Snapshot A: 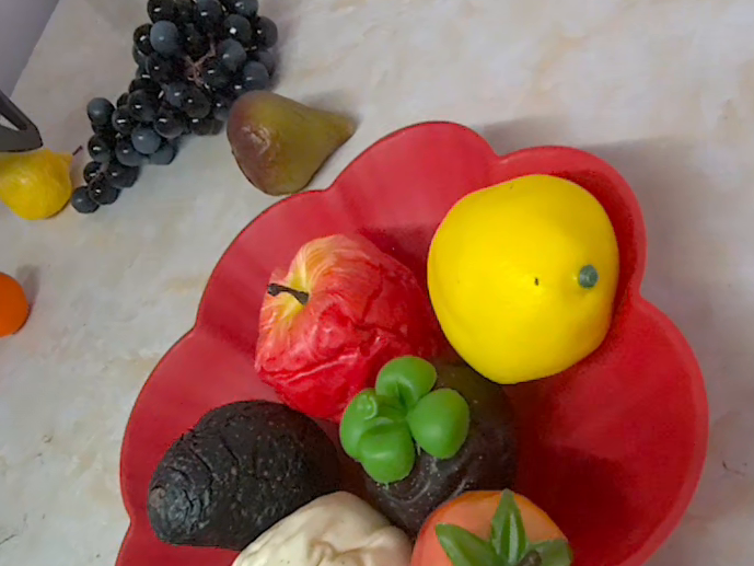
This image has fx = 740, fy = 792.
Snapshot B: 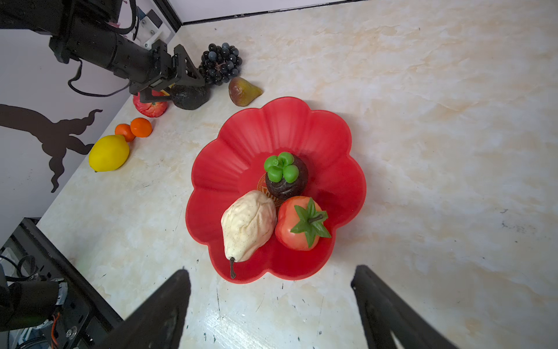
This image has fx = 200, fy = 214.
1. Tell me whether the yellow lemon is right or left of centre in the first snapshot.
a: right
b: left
a
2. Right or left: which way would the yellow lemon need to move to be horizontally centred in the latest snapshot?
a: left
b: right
b
